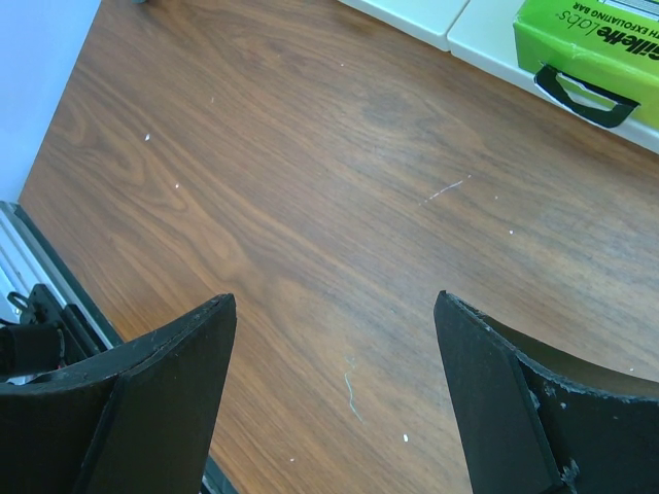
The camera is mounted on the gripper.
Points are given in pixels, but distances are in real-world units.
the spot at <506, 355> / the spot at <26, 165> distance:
778 millimetres
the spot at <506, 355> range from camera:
88 millimetres
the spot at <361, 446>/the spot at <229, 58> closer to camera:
The spot at <361, 446>
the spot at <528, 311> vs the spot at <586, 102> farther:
The spot at <528, 311>
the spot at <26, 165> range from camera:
633 millimetres
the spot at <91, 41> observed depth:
568 millimetres
